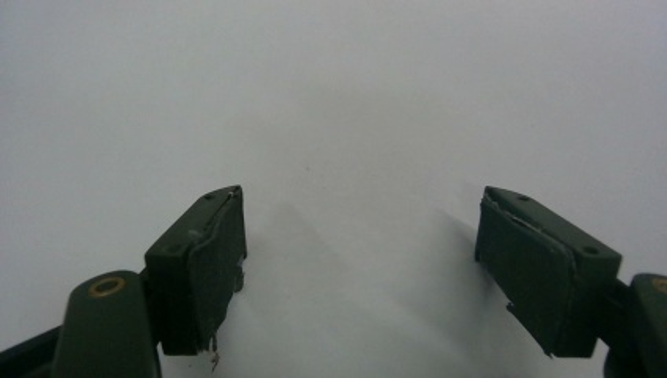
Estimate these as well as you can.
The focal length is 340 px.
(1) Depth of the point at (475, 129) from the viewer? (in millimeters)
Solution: approximately 133 mm
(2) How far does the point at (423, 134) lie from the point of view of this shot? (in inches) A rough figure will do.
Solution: approximately 5 in
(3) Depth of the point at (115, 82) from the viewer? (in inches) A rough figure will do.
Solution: approximately 6 in
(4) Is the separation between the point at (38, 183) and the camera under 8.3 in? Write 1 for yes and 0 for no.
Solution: 1
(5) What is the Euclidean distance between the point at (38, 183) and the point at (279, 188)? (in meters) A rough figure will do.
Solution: approximately 0.08 m
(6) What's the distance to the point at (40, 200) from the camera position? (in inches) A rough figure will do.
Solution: approximately 4 in
